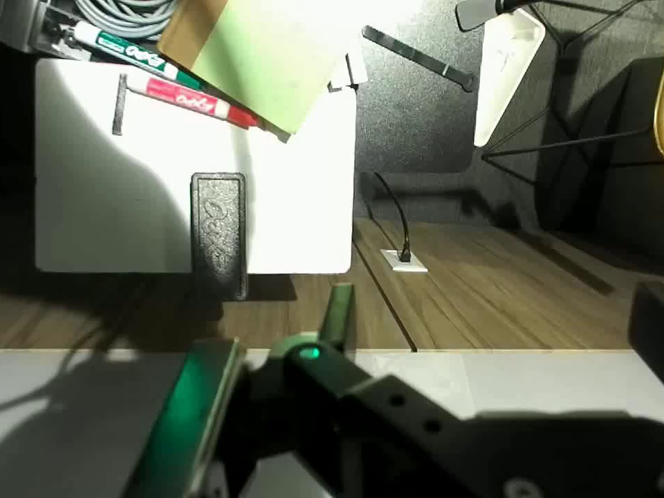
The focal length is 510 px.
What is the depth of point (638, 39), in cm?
155.7
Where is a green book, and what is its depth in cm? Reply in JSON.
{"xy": [267, 61], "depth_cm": 47.0}
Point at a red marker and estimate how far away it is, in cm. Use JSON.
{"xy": [191, 99], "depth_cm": 48.3}
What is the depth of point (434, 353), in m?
0.77
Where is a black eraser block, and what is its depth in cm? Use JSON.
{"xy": [218, 232], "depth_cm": 49.3}
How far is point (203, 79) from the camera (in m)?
0.47
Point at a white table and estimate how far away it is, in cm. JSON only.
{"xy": [302, 208], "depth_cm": 52.4}
